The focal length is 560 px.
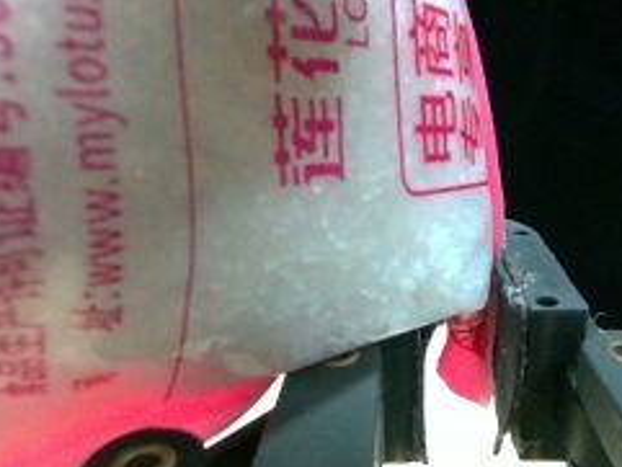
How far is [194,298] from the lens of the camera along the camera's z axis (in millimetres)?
70

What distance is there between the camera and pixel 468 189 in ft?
0.265

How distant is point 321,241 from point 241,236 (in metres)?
0.010

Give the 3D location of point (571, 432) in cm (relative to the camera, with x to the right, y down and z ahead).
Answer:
(3.7, 2.9, 7.6)

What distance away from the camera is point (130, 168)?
2.55 inches

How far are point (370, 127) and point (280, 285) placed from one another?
0.91 inches

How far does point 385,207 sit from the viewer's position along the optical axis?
7.5cm

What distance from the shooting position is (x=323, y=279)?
0.242 feet

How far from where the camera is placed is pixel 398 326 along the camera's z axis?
78 millimetres

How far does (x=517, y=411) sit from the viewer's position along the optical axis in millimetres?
80

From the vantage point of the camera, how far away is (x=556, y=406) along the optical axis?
0.078 metres

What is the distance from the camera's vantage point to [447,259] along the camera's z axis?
0.080 m

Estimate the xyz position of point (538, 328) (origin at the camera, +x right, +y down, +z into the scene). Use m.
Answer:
(0.032, 0.014, 0.075)

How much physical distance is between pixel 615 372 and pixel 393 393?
0.031 meters

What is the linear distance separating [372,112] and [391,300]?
2.6cm

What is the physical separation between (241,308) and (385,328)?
20 millimetres

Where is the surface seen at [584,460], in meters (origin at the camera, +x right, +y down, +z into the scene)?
(0.038, 0.032, 0.074)
